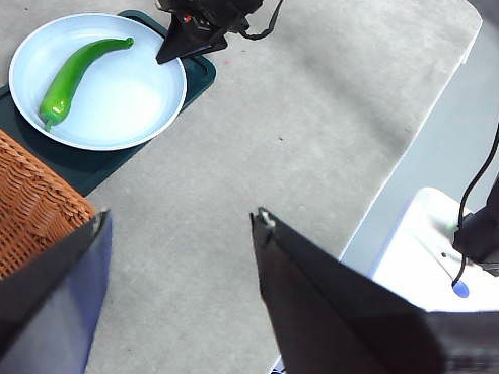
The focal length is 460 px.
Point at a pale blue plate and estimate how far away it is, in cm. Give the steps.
Position in the image: (130, 95)
Edges: (9, 82), (186, 82)
Size in the image = 186 - 9 = 177 px
Physical size ≈ 20.3 cm
Distance = focal length * physical size / size in the image = 460 * 20.3 / 177 = 52.8 cm
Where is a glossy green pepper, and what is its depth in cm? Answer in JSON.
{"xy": [56, 104], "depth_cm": 49.5}
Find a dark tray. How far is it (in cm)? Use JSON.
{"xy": [85, 168], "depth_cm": 49.0}
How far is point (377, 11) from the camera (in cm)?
76.1
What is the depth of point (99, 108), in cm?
54.0
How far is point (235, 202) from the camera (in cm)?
50.4
